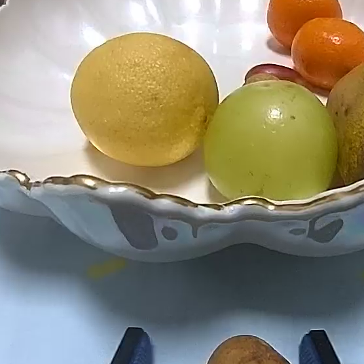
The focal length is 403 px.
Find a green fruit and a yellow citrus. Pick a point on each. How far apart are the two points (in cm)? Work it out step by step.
Green fruit: at (268, 141), depth ≈ 12.2 cm
Yellow citrus: at (142, 98), depth ≈ 12.7 cm
Offset in the image plane ≈ 4.4 cm
Depth offset = 12.7 − 12.2 = 0.5 cm
Total distance = √(offset in the image plane² + depth offset²) = √(4.4² + 0.5²) = 4.4 cm
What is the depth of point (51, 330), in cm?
12.5
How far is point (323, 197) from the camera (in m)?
0.079
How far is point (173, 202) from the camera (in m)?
0.075
